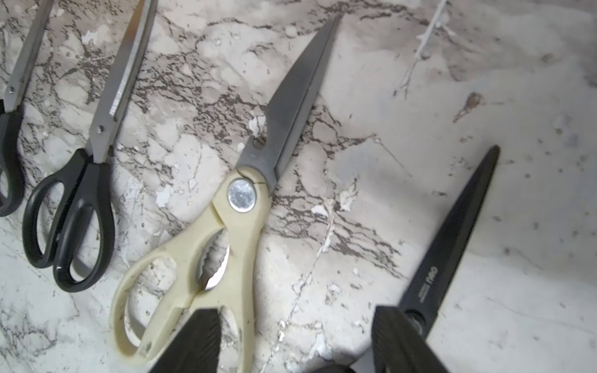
Q: If I'm looking through this camera, how far away is the spot at (163, 206)? No need to be exact.
A: 177 mm
Q: How far into the scene is the spot at (149, 52), counting from the camera? No need to be exact.
A: 168 mm
Q: Is the distance from the camera to the spot at (124, 151) smaller than the distance from the camera to the spot at (502, 163)?
A: no
Q: Is the spot at (109, 312) more than 400 mm from where the picture was taken?
A: no
Q: What's the camera depth reading for the spot at (306, 57)? No need to be exact.
A: 142 mm
Q: How far off is the spot at (317, 289) from whoever took this picture? No need to be exact.
A: 158 mm
